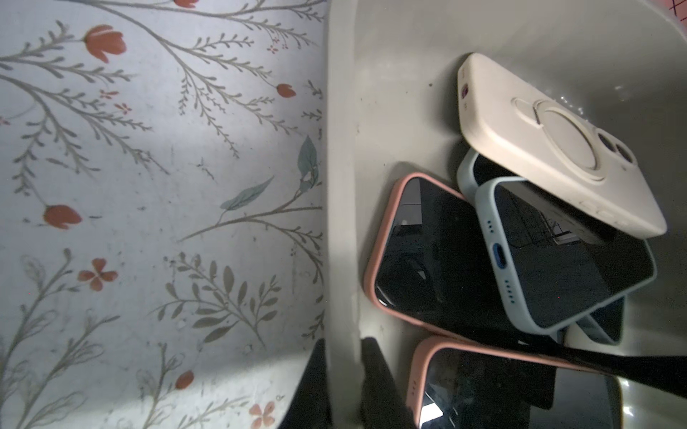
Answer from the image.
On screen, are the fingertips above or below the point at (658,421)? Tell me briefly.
In the photo, the fingertips are above the point at (658,421).
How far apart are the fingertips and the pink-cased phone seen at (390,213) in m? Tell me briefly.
roughly 0.063 m
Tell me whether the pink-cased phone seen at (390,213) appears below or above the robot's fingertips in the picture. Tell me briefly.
The pink-cased phone seen at (390,213) appears above the robot's fingertips in the picture.
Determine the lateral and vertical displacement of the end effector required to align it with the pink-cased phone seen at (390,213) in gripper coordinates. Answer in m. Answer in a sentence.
Move 0.024 m to the right and 0.032 m up.
